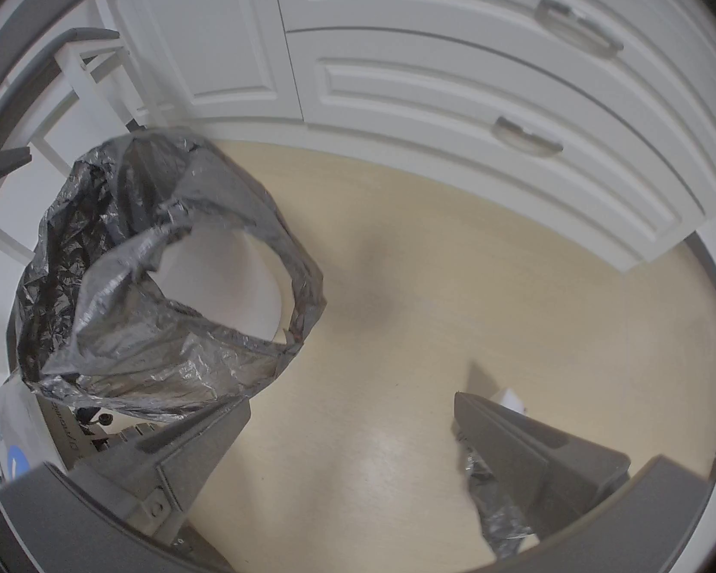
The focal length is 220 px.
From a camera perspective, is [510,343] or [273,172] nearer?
[510,343]

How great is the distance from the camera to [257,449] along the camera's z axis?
0.249 metres

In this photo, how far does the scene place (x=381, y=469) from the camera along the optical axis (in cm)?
24.1

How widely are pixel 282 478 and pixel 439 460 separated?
21.4 cm

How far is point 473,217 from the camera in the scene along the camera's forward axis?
38.8cm

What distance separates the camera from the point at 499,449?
57 millimetres

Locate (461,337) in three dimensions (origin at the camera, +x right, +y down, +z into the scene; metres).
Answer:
(0.153, 0.074, 0.308)

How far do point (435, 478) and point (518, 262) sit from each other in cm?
36.9

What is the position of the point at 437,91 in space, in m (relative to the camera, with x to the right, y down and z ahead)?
(0.121, -0.286, 0.256)

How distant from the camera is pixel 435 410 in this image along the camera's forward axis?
0.885ft

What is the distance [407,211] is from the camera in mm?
395

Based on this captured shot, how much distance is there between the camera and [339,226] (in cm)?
38.4

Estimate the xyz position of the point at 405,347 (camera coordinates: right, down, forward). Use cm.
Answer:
(6.7, 8.6, 30.4)

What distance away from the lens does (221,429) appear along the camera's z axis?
63mm

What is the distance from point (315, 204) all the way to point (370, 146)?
0.166 metres

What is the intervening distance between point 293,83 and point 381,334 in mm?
464

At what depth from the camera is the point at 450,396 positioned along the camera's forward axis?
27.6 cm

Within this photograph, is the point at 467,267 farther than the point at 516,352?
Yes

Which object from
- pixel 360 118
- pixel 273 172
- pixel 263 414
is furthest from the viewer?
pixel 273 172

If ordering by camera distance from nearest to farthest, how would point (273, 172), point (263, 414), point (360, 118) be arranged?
point (263, 414) < point (360, 118) < point (273, 172)

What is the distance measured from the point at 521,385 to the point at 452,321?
14.7 centimetres

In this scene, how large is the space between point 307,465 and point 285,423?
0.064m

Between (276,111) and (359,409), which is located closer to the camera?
(359,409)
